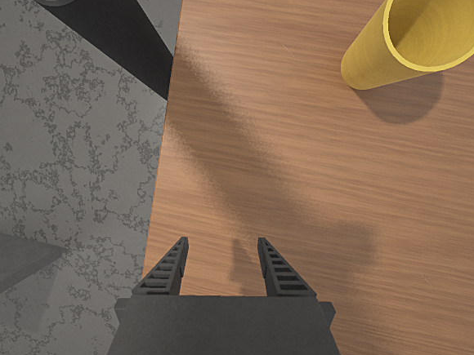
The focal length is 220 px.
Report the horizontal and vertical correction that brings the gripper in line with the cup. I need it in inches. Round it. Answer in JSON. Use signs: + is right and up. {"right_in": 6, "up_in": 5}
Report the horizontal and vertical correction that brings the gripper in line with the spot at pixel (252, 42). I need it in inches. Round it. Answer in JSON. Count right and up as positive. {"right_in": 1, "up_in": 5}
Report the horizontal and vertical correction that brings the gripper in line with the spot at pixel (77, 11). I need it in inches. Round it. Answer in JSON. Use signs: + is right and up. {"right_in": -6, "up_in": 6}
